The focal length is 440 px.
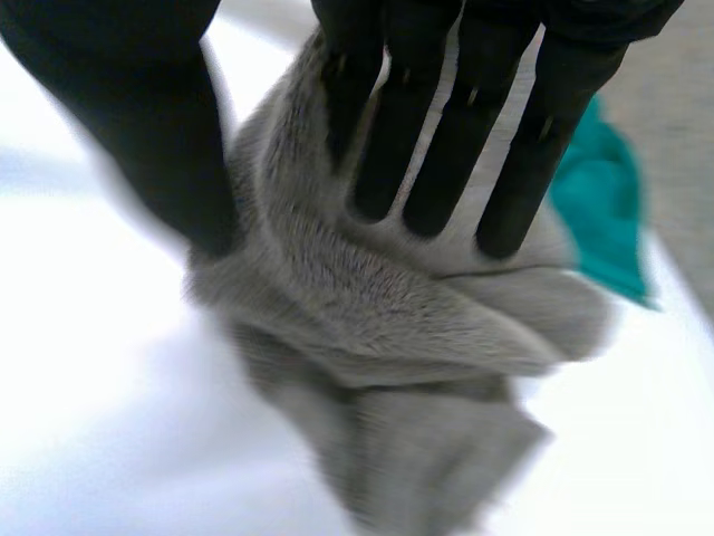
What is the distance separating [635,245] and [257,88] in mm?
462

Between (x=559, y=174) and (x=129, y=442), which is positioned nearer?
(x=129, y=442)

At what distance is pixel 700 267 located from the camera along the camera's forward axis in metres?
0.608

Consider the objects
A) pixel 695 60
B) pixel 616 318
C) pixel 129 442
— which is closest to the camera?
pixel 129 442

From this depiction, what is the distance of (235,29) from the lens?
0.387 metres

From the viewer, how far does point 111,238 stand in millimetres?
237

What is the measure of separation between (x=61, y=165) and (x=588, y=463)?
1.345 ft

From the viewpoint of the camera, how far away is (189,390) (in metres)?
0.216

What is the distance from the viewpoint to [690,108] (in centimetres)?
63.6

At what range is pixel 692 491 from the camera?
0.378m

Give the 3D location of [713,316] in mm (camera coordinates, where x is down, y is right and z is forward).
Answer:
(71, 490, 592)

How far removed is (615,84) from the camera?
732mm

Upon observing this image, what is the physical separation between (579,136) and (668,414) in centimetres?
30.1

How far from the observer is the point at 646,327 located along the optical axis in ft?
1.576

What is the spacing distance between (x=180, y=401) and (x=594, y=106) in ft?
1.799

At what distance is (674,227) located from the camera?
2.095 feet

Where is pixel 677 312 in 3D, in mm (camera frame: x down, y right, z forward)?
(61, 414, 556)

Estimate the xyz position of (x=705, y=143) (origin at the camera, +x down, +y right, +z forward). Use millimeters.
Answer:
(-171, 498, 615)

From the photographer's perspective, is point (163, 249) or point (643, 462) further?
point (643, 462)

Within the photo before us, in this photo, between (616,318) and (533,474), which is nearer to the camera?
(533,474)

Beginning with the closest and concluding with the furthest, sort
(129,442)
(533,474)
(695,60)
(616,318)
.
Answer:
(129,442), (533,474), (616,318), (695,60)

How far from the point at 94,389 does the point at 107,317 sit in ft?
0.115

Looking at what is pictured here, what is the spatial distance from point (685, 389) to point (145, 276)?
1.750 feet
